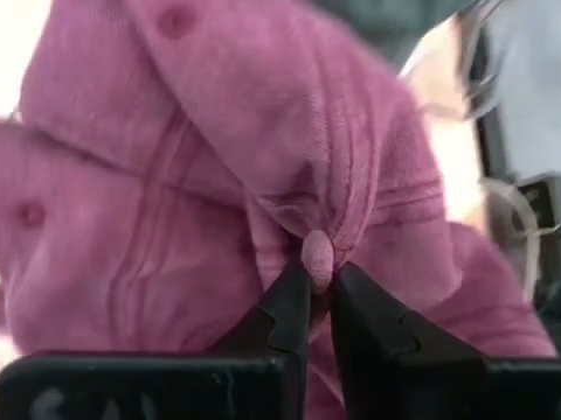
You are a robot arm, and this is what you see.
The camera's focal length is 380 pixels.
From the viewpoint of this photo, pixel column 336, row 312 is 8cm away.
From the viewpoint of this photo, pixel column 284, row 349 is 6cm away.
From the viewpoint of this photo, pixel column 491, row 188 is 33cm away.
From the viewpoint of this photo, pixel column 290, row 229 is 12cm away.
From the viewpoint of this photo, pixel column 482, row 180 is 33cm away.
